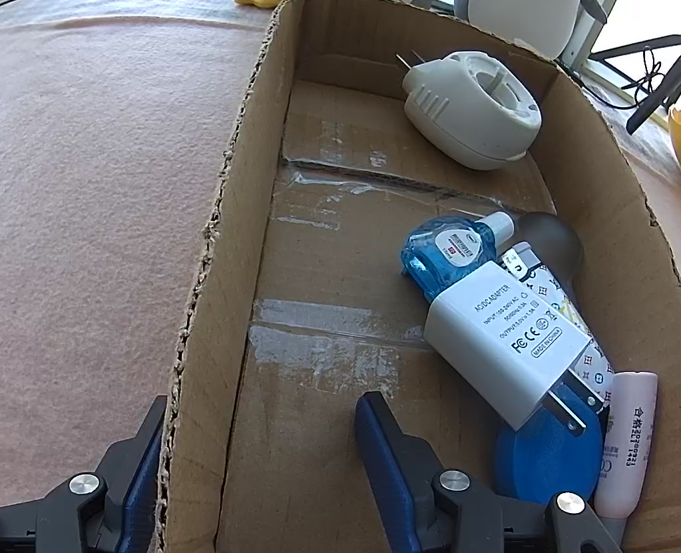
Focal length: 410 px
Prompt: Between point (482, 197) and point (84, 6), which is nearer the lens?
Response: point (482, 197)

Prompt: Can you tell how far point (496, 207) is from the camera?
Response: 19.9 cm

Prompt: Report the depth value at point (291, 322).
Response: 14.0 cm

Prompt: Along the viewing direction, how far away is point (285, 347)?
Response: 13.4 cm

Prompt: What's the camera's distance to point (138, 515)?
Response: 6.4 cm

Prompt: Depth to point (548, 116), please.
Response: 21.9 cm

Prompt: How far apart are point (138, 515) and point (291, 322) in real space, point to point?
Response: 8.5 cm

